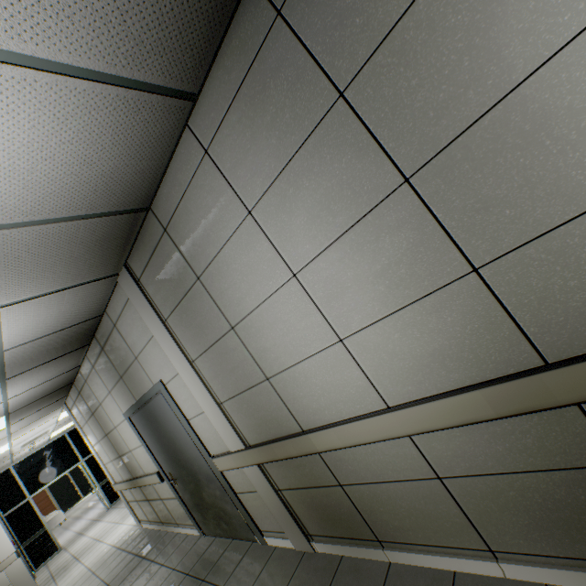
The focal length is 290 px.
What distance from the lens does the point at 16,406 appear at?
4.78m

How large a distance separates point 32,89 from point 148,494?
6.41m

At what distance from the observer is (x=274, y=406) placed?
2.38 meters

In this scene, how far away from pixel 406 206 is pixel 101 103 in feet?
5.07

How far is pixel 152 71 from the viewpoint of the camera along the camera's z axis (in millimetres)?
1446

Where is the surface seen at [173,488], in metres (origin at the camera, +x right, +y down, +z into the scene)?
(-1.80, 2.94, 4.41)

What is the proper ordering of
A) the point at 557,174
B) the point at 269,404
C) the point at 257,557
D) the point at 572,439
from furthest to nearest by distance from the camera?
the point at 257,557
the point at 269,404
the point at 572,439
the point at 557,174

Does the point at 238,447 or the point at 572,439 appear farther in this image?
the point at 238,447

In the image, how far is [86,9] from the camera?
3.60ft

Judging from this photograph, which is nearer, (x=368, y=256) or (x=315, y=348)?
(x=368, y=256)

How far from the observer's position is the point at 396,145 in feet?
4.15

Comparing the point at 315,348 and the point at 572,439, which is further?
the point at 315,348

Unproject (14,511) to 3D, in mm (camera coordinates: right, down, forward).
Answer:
(-9003, 7051, 9461)

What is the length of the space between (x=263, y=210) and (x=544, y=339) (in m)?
1.51

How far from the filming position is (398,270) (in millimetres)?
1439

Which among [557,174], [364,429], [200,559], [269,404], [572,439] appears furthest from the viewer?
[200,559]

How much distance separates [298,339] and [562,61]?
1.68m

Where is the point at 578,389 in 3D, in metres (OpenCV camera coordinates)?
(1.12, 0.38, 1.15)

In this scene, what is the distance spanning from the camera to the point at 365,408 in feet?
6.07

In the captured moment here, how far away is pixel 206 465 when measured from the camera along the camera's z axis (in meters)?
3.48

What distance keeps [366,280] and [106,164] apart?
65.9 inches

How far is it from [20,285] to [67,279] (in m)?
0.34

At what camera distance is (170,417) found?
11.8 feet
